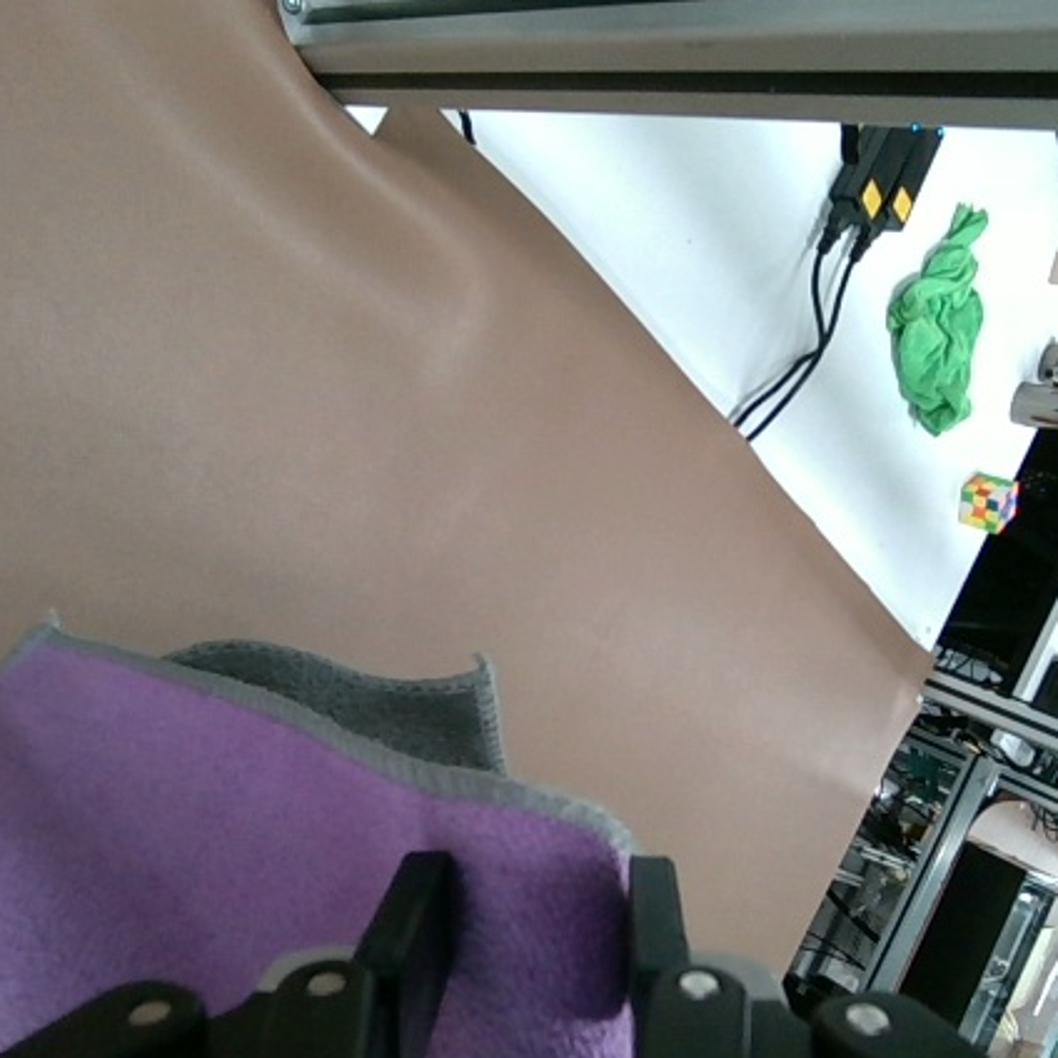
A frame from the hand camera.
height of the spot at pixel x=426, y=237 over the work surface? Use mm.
It's 0 mm up.
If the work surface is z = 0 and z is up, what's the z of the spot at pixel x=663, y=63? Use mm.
It's 247 mm up.
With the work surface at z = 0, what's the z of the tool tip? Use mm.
I'd estimate 391 mm.
